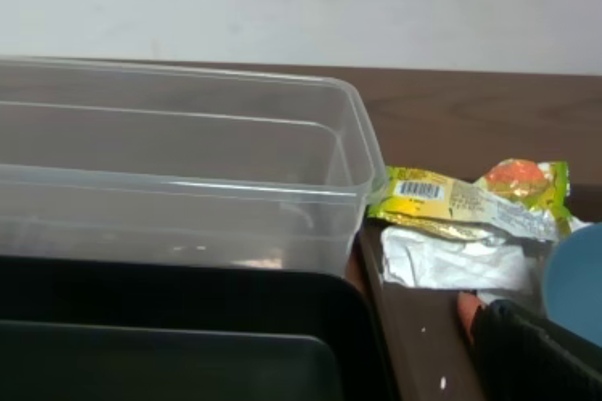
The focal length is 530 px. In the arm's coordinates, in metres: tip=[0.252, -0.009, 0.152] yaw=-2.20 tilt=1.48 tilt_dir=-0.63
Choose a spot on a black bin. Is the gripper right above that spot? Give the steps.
Black bin: at (113, 337)
Going straight down, the gripper lands: below the image
Error right in the image ≈ -0.051 m
Error up in the image ≈ 0.121 m
Image right, in the arm's axes = (cos(yaw), sin(yaw)) = (cos(-2.20), sin(-2.20)) = (-0.589, -0.808)
Image up, in the arm's axes = (-sin(yaw), cos(yaw)) = (0.808, -0.589)
Move = error right × image right + error up × image up = -0.051 × (-0.589, -0.808) + 0.121 × (0.808, -0.589) = (0.128, -0.030) m
Goal = tip + move = (0.252, -0.009) + (0.128, -0.030) = (0.380, -0.039) m
Distance to move = √(0.128² + (-0.030)²) = 0.131 m
Lined up (within 0.02 m)? 0.131 ≥ 0.02, so no
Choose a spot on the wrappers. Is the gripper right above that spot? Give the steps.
Wrappers: at (467, 192)
Going straight down, the gripper lands: below the image
Error right in the image ≈ 0.171 m
Error up in the image ≈ 0.224 m
Image right, in the arm's axes = (cos(yaw), sin(yaw)) = (cos(-2.20), sin(-2.20)) = (-0.589, -0.808)
Image up, in the arm's axes = (-sin(yaw), cos(yaw)) = (0.808, -0.589)
Move = error right × image right + error up × image up = 0.171 × (-0.589, -0.808) + 0.224 × (0.808, -0.589) = (0.080, -0.270) m
Goal = tip + move = (0.252, -0.009) + (0.080, -0.270) = (0.332, -0.279) m
Distance to move = √(0.080² + (-0.270)²) = 0.282 m
Lined up (within 0.02 m)? 0.282 ≥ 0.02, so no
